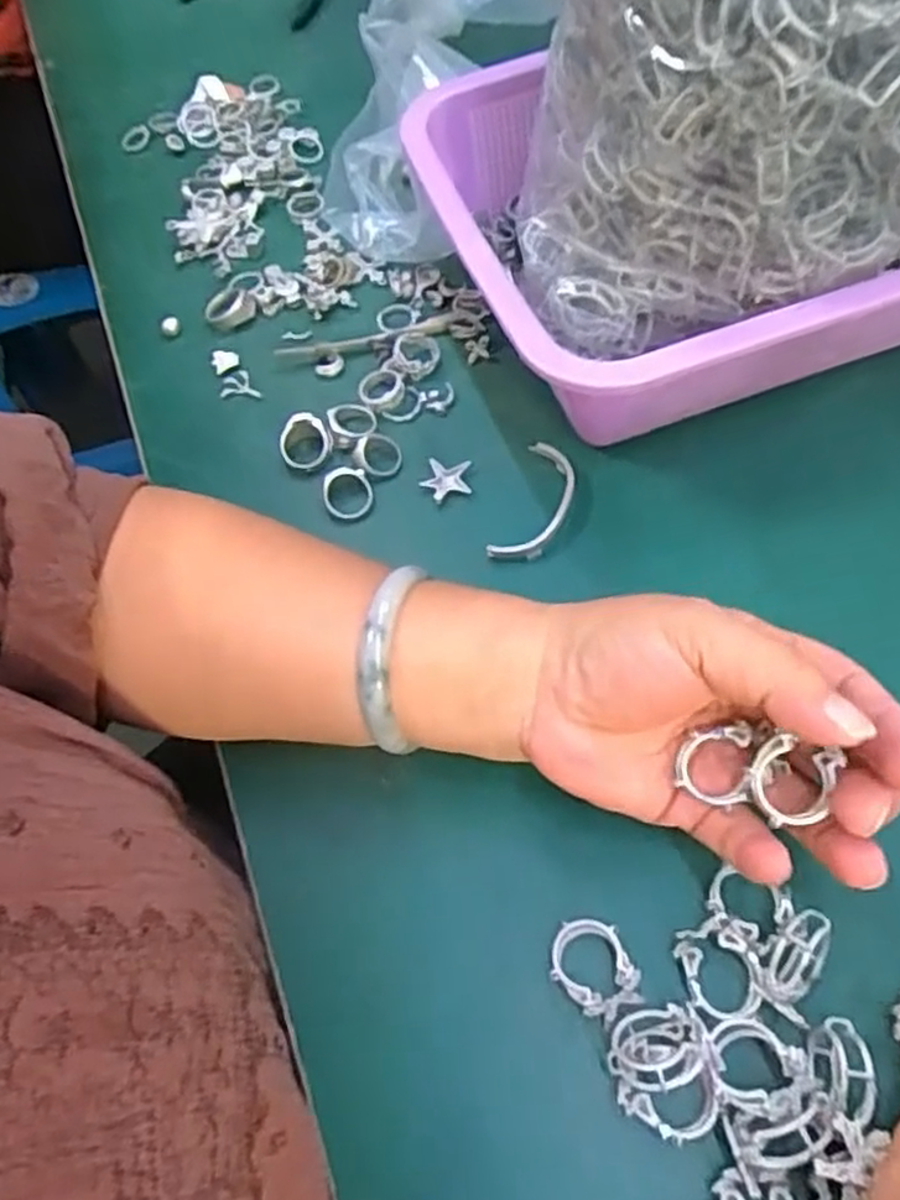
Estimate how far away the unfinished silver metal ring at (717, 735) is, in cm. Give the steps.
Edges: (718, 725), (719, 808)
Actual size ≈ 2.7 cm
Apparent size = √((719 − 718)² + (808 − 725)²) = 83 px
Focal length ≈ 840 px
Depth = focal length × actual size ÷ apparent size = 840 × 2.7 ÷ 83 = 27.3 cm
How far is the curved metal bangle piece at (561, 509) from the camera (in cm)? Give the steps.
Edges: (556, 447), (507, 561)
Actual size ≈ 5.6 cm
Apparent size = √((556 − 507)² + (561 − 447)²) = 124 px
Depth = focal length × actual size ÷ apparent size = 840 × 5.6 ÷ 124 = 37.9 cm
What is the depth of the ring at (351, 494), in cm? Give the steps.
Edges: (348, 466), (348, 522)
Actual size ≈ 2.6 cm
Apparent size = 522 − 466 = 56 px
Depth = focal length × actual size ÷ apparent size = 840 × 2.6 ÷ 56 = 39.0 cm
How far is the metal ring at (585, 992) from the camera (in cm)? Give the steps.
Edges: (563, 922), (620, 1010)
Actual size ≈ 3.5 cm
Apparent size = √((620 − 563)² + (1010 − 922)²) = 105 px
Depth = focal length × actual size ÷ apparent size = 840 × 3.5 ÷ 105 = 28.0 cm
